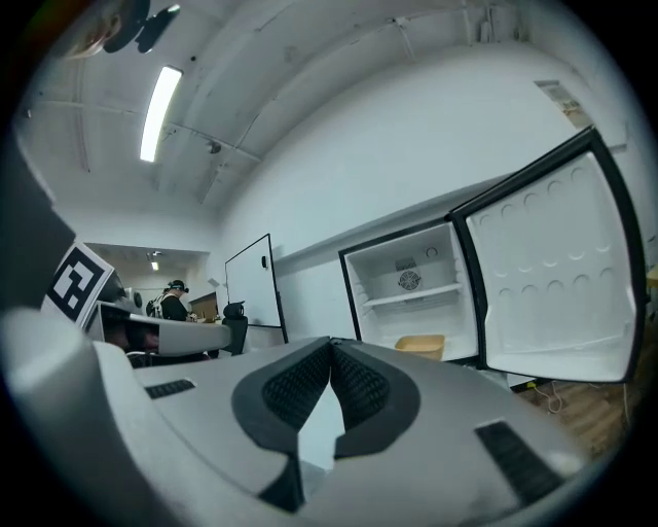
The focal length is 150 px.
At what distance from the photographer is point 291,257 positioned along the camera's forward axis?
5.161 feet

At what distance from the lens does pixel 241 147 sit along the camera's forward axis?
172.4cm

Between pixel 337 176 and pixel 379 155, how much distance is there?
37.7cm

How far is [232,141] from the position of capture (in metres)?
1.653

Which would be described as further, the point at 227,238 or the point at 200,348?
the point at 227,238

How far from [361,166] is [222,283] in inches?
119.74

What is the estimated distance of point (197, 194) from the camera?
2.566m

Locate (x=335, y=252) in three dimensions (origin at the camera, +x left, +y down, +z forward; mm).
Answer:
(-52, -74, 1359)

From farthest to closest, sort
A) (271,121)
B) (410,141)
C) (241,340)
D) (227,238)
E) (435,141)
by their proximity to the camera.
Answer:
(227,238) > (271,121) > (241,340) > (410,141) > (435,141)

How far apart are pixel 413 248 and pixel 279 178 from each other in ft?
5.587

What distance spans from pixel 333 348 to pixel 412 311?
25.82 inches

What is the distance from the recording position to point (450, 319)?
1.732 ft

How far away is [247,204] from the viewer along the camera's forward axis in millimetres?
2110

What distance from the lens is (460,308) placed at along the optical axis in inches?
18.67

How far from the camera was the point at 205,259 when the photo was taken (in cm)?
289.4

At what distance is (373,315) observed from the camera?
643mm

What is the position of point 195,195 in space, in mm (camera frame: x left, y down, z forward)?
(2854, -1409, 2555)

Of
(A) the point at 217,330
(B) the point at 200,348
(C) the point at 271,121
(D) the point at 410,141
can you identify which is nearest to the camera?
(B) the point at 200,348

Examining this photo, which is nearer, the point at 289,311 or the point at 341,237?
the point at 341,237

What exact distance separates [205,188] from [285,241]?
2569mm

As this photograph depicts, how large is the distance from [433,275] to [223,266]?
3.311 m

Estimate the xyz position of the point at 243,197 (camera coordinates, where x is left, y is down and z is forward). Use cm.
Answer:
(140.9, -104.1, 223.3)
